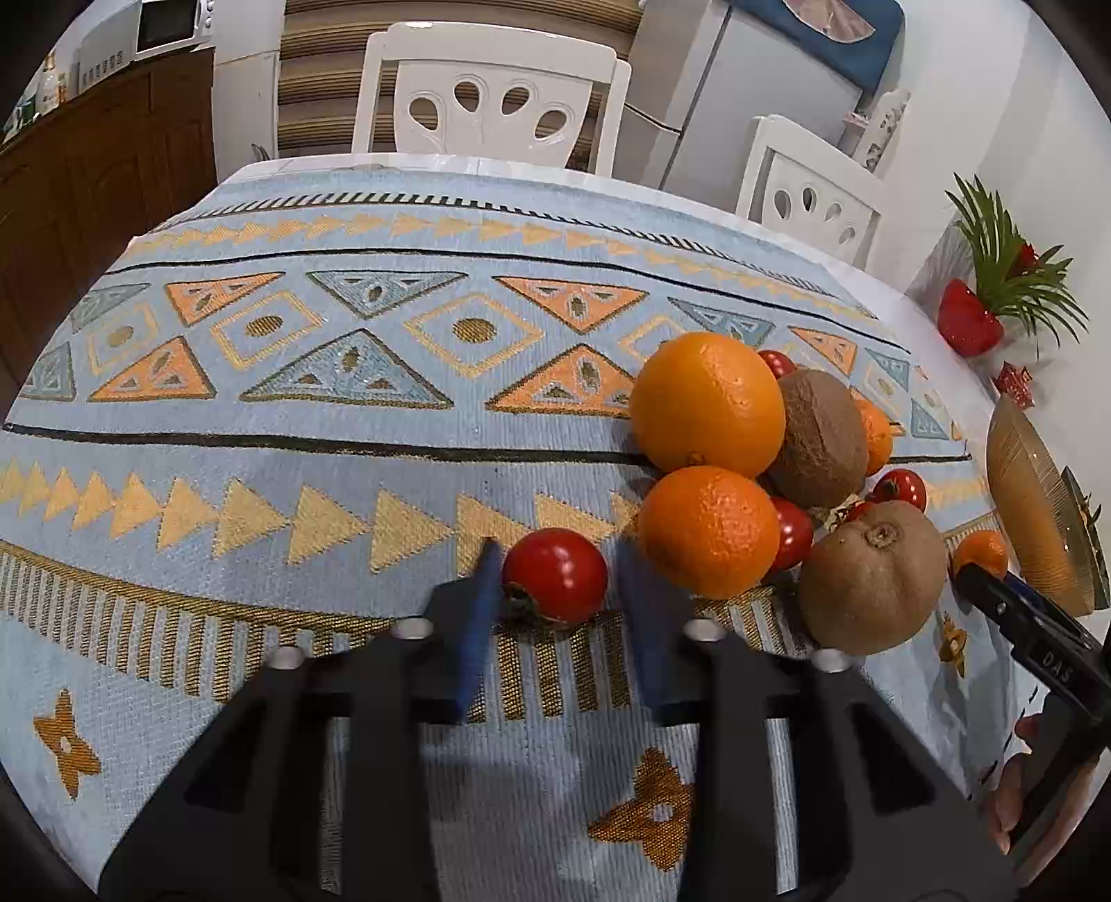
- Tell me if the small red tomato @ <554, 584> is wider than 7 centimeters.
- no
- Which is further into the scene, the small red tomato @ <554, 584> or the brown kiwi @ <820, 438>?
- the brown kiwi
- Is the patterned cloth @ <312, 443> farther from the camera than the small orange @ <707, 531>, or is it the other way around?
- the patterned cloth
